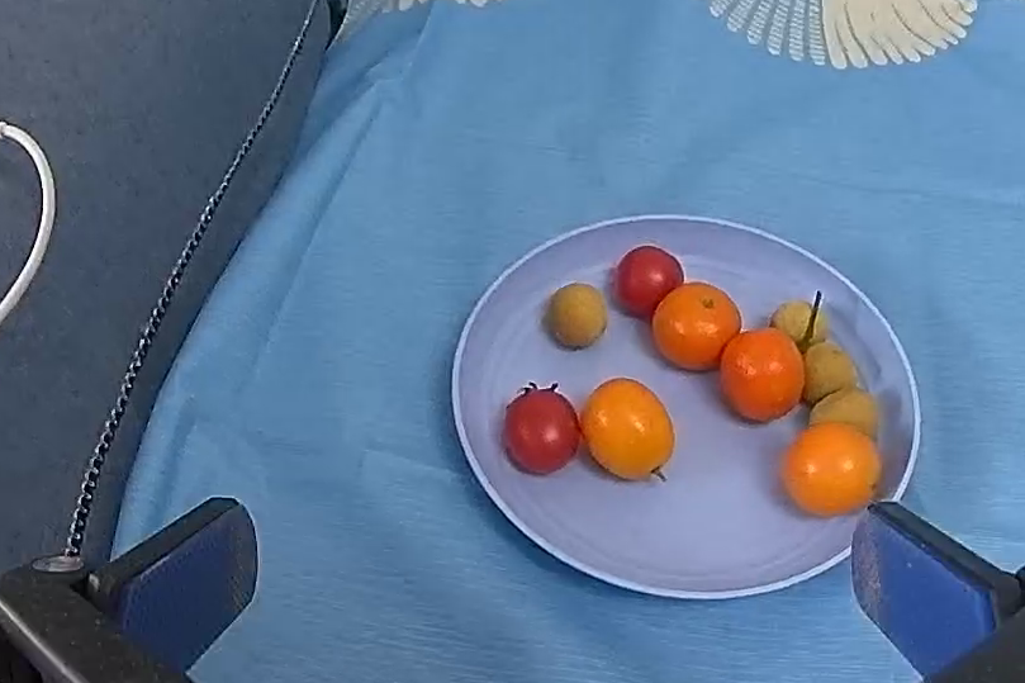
1. Not the length, the width: how wide is the orange at pixel column 696, row 319?
approximately 3.3 cm
2. How far does the red tomato at pixel column 540, row 428 lie from the point of view of this shot?
approximately 36.2 cm
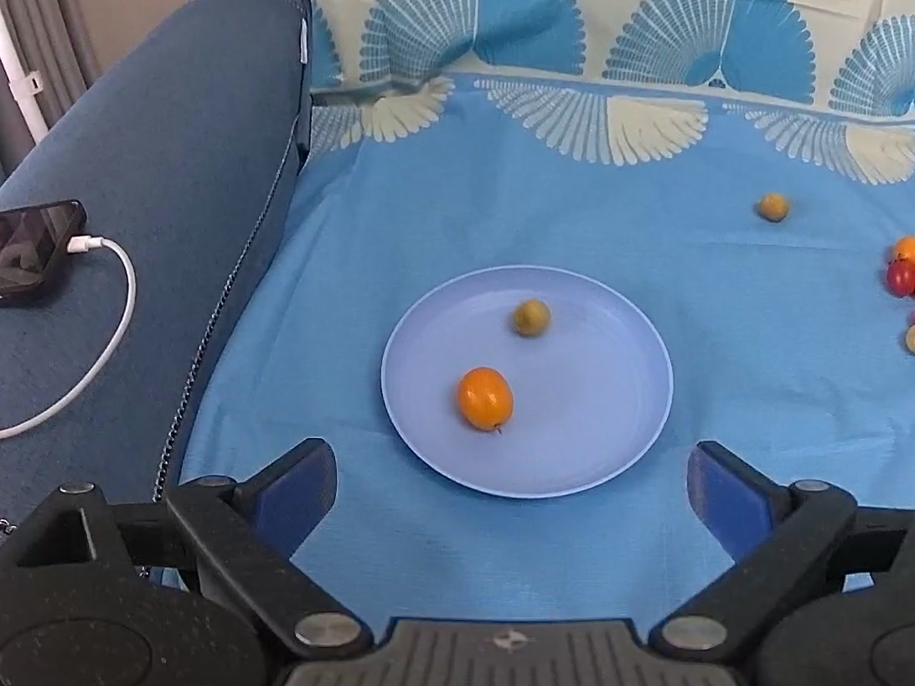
3. Not the length, the width: how wide is the plate?
approximately 19.4 cm
4. How far does the plate lie from the point of view of this shot?
approximately 42.3 cm
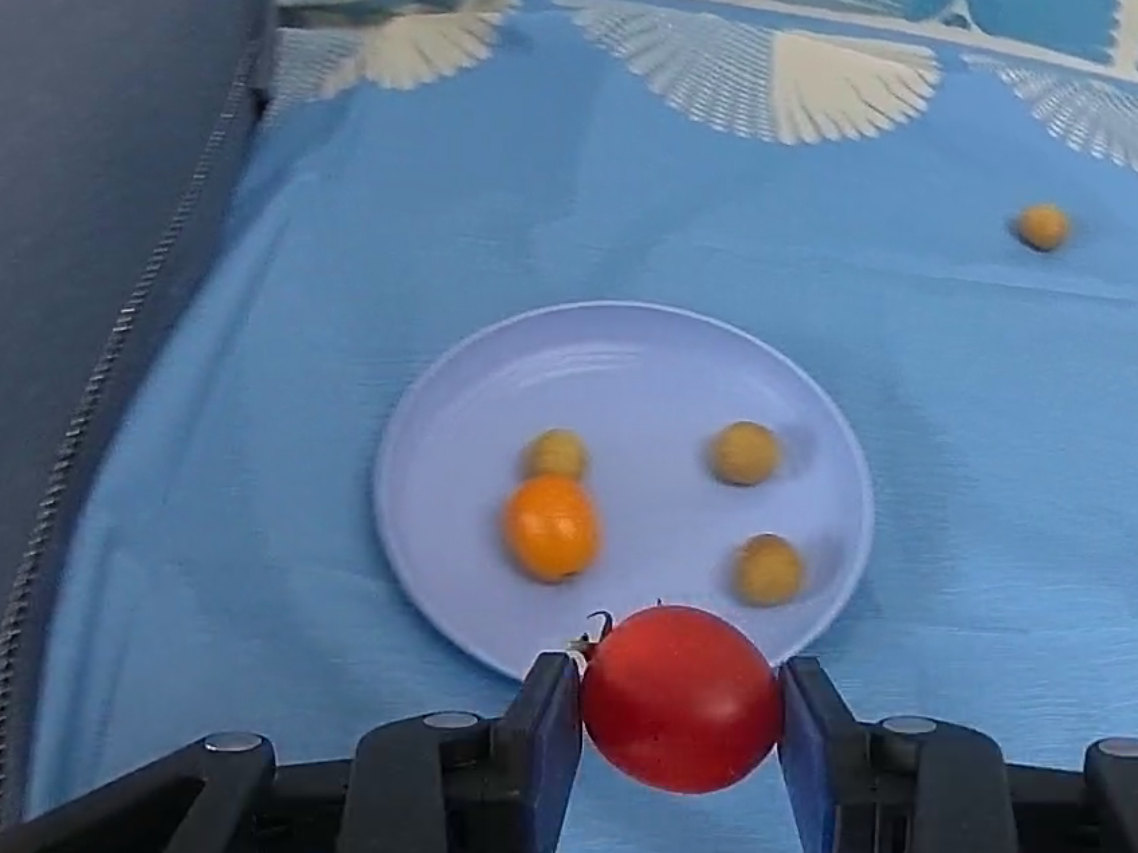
5. Not the length, the width: how wide is the red tomato at pixel column 679, row 700?
approximately 2.7 cm
6. How far does the red tomato at pixel column 679, row 700 lie from the point of view of this shot?
approximately 13.7 cm
